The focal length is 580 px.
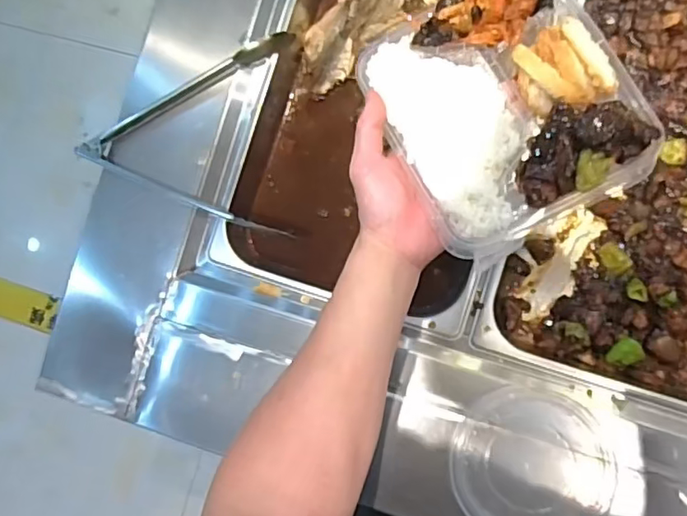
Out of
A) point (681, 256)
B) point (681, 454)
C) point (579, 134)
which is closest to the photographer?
point (579, 134)

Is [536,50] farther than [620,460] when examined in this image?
No

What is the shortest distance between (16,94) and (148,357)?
1.234 m

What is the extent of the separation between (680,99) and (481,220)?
37.4 cm

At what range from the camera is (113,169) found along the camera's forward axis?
69.9cm

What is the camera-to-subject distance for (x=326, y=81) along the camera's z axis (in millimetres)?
733

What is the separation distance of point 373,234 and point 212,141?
0.323m

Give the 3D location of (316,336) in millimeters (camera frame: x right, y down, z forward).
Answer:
(-21, 60, 438)

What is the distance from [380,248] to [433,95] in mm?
135

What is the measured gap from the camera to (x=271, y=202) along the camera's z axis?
29.16 inches

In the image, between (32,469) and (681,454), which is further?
(32,469)

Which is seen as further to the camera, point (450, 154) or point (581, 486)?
point (581, 486)

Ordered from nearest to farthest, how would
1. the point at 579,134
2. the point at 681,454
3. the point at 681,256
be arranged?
the point at 579,134 < the point at 681,454 < the point at 681,256

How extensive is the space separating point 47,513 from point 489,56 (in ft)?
4.820

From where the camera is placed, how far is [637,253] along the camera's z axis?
660 millimetres

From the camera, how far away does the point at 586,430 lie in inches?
23.83

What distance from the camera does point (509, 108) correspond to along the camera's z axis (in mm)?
454

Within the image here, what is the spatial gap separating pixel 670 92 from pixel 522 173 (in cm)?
34.6

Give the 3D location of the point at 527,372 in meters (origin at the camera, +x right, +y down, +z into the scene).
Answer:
(0.200, 0.124, 0.624)

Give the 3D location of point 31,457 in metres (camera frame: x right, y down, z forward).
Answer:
(-0.780, 0.500, 1.419)

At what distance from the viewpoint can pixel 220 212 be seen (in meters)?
0.697

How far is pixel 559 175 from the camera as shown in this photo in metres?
0.432

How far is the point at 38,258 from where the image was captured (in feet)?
5.230
